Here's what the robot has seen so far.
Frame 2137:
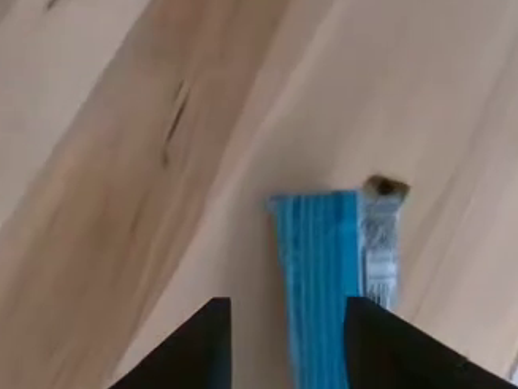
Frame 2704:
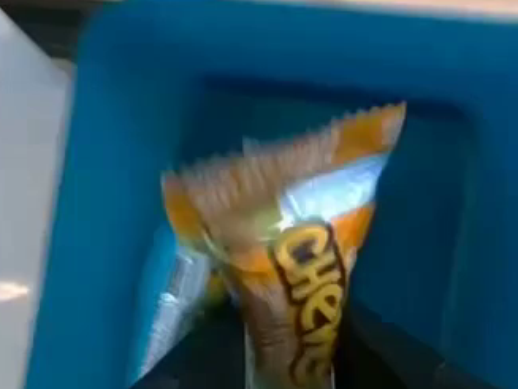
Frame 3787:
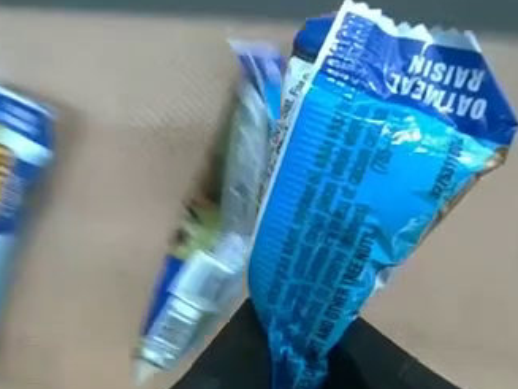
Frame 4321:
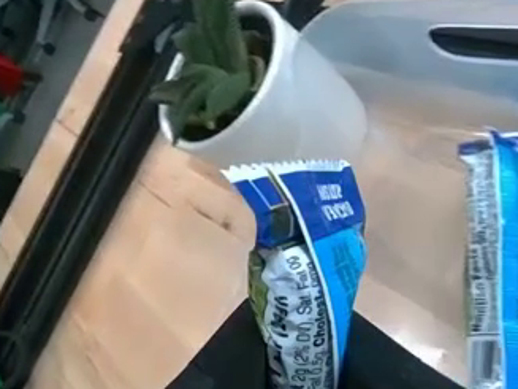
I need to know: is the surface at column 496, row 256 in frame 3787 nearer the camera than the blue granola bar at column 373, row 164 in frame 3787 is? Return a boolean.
false
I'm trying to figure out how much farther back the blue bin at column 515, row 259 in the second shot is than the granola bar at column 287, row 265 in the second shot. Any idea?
approximately 0.051 metres
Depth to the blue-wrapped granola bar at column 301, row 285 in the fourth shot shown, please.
approximately 0.082 metres
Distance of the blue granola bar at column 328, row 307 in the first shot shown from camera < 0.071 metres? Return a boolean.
false
